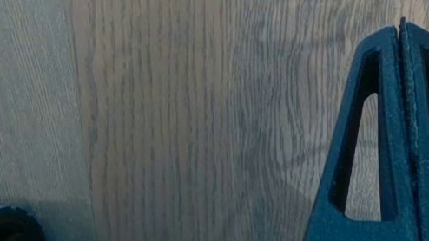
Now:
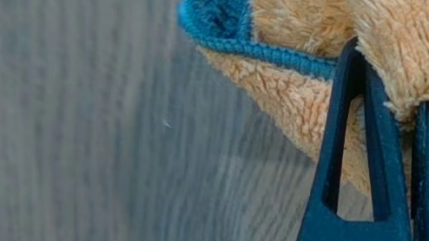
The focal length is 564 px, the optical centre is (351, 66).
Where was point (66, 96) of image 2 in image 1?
out of view
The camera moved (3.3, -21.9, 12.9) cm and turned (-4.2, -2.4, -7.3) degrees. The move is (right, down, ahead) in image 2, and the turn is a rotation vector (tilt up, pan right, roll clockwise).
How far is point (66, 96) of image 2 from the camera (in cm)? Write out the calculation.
In image 1: out of view, so can't triangulate
Depth by eye: about 22.6 cm
